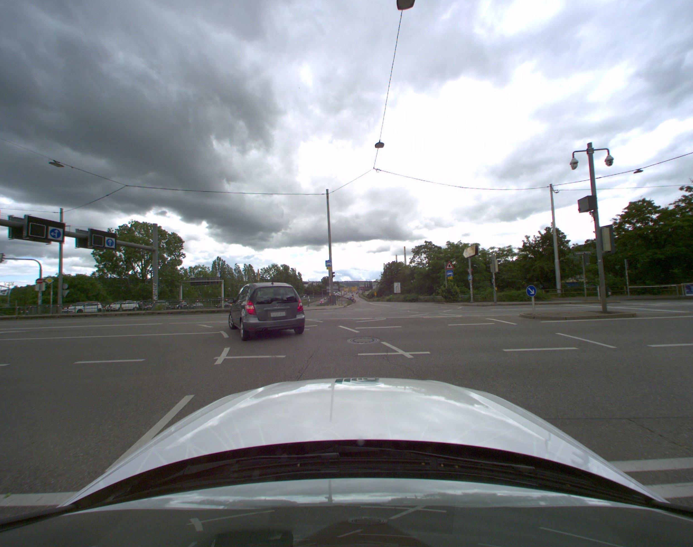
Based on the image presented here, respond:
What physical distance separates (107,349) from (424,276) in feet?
127

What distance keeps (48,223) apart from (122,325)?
9.50 metres

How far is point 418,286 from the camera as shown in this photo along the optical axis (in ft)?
151

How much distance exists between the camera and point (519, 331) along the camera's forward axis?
7.16 metres

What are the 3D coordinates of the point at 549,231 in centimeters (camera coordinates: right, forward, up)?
(2215, 2896, 453)

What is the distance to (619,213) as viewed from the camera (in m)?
24.6

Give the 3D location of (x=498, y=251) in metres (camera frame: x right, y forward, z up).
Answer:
(22.02, 38.59, 3.12)

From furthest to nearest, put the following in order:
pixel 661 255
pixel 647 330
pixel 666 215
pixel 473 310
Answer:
pixel 666 215, pixel 661 255, pixel 473 310, pixel 647 330

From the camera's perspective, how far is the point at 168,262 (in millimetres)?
61925

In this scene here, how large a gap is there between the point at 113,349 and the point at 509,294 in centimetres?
3045

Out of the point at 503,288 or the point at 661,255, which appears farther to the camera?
the point at 503,288

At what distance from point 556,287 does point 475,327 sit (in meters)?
27.5

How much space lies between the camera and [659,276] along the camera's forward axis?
23.8 metres

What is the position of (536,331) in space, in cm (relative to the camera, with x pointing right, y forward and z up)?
(508, 710, -153)

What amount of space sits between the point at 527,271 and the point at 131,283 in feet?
248

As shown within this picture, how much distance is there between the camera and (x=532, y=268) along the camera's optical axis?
30.8m

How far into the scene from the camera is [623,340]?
5843mm

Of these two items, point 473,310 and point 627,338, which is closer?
point 627,338

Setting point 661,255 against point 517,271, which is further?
point 517,271

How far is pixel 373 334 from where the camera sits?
7557 mm

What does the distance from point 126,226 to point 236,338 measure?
70964mm

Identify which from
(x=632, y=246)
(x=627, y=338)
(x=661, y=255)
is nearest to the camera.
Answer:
(x=627, y=338)

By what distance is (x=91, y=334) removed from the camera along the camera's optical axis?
32.8ft
